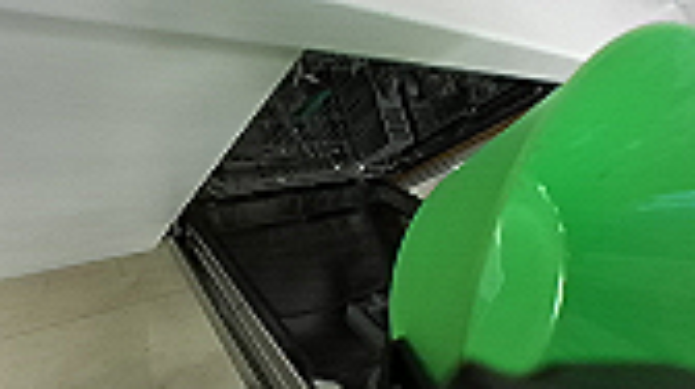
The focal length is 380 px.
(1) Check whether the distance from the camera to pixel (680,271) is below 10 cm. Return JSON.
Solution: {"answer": false}
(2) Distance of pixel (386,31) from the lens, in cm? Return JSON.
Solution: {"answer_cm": 20.7}
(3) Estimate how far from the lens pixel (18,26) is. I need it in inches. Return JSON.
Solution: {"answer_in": 6.7}
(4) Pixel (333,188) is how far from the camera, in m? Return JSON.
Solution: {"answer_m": 0.944}
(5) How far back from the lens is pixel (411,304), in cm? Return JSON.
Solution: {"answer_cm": 12.1}
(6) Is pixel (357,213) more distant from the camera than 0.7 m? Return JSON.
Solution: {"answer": true}
